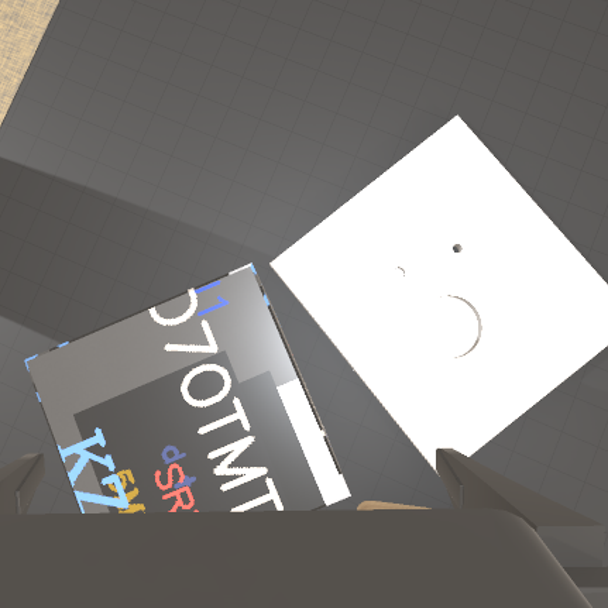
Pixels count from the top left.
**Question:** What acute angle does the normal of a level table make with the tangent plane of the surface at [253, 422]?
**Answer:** About 90°.

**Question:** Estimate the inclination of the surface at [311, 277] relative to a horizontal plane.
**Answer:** About 0°.

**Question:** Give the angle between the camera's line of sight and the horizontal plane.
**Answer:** About 86°.

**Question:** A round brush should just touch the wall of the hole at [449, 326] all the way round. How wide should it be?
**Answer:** About 0.03 metres.

